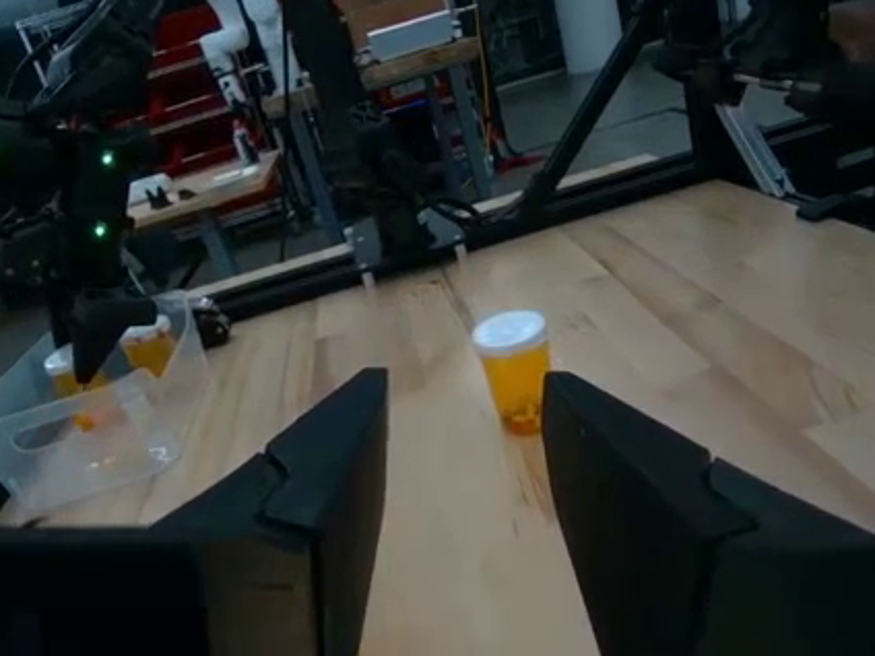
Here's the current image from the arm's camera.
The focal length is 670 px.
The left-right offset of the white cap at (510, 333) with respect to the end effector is 1.7 inches right.
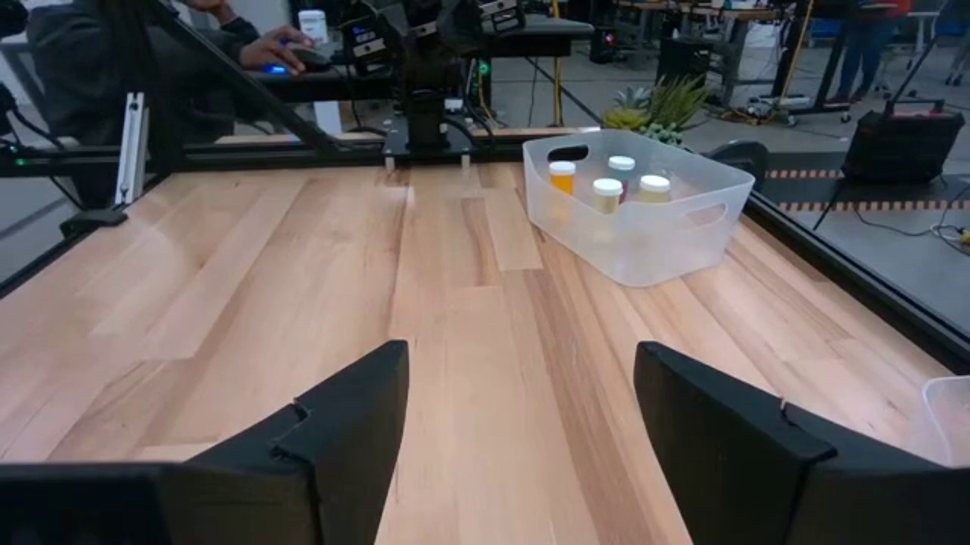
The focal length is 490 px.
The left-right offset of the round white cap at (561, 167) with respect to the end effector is 2.7 inches right.
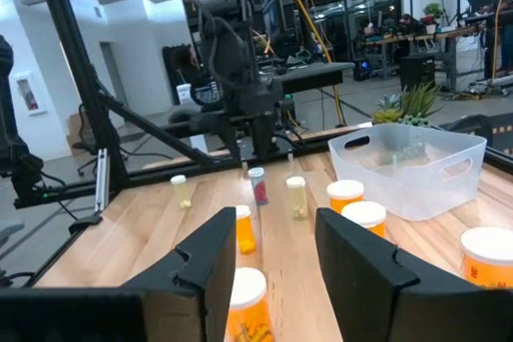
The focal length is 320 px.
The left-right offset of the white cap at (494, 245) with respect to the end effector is 7.3 inches right.
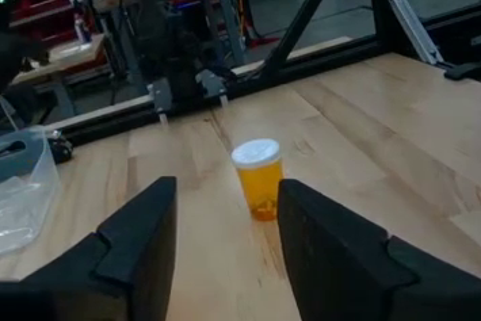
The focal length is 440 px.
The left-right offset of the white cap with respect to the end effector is 1.7 inches right.
